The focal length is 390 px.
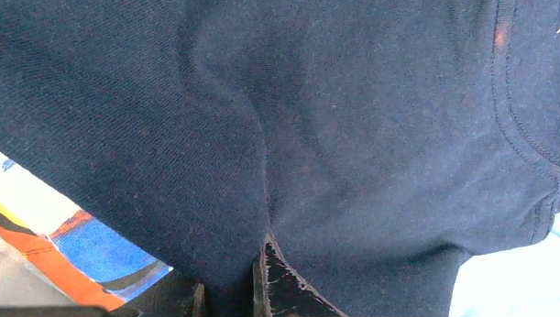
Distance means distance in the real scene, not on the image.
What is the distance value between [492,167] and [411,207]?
5.0cm

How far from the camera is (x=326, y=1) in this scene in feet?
0.468

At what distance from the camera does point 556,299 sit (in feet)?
1.041

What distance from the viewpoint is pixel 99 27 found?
0.362 feet

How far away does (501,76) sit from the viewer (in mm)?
179

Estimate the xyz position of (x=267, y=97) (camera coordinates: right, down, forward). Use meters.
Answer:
(-0.005, -0.022, 0.146)

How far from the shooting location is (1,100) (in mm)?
88

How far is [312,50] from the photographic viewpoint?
14.6 centimetres

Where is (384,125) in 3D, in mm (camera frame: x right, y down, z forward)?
(43, -13, 165)

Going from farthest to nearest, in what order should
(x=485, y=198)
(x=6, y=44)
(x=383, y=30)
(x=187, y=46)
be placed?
1. (x=485, y=198)
2. (x=383, y=30)
3. (x=187, y=46)
4. (x=6, y=44)

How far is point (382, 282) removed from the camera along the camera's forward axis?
20.8 cm

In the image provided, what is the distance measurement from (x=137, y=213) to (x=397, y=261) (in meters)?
0.152

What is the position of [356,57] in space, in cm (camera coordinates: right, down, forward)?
(2.9, -3.8, 15.2)

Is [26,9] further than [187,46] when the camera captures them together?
No

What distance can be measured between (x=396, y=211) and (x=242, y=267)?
0.335 feet

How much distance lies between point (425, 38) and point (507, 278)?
0.876 feet

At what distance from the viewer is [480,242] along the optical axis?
23.3cm

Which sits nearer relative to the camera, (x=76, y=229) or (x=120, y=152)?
(x=120, y=152)

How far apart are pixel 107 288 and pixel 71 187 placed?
12.5cm

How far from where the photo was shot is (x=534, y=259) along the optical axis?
335 mm

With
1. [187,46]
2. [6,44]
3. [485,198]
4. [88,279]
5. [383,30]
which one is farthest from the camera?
[88,279]

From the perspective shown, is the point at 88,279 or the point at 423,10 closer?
the point at 423,10

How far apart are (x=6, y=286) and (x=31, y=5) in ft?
0.655
